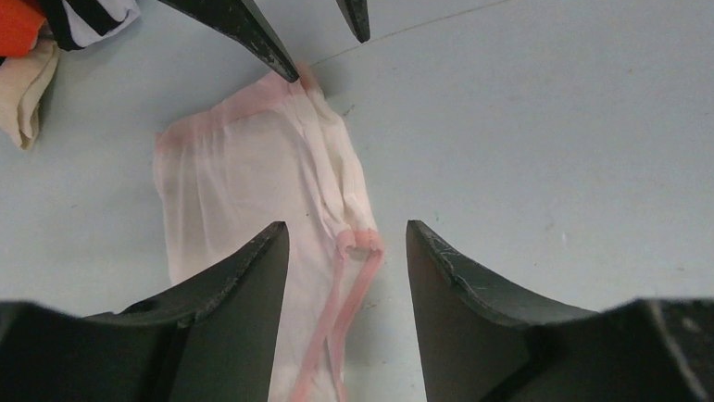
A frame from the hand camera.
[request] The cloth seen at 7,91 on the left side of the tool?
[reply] Yes.
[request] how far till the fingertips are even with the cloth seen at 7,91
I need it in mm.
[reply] Close to 178 millimetres.
